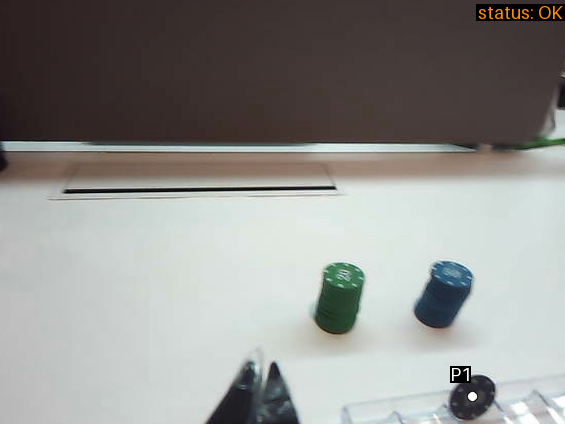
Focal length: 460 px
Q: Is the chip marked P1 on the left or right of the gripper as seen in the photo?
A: right
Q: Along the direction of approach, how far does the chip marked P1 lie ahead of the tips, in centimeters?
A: 16.7 centimeters
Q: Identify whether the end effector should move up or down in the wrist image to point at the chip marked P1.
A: down
